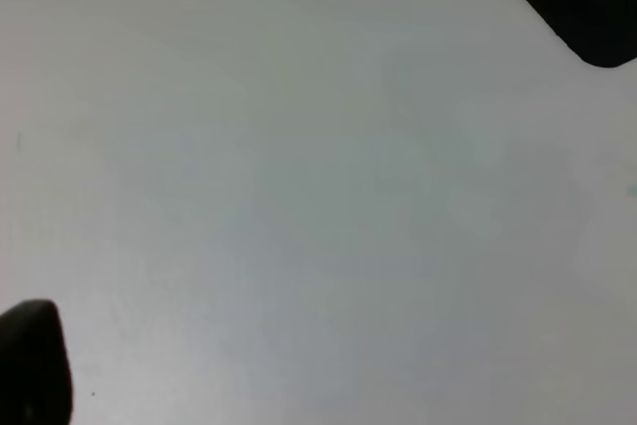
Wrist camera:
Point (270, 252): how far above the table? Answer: Approximately 0 mm
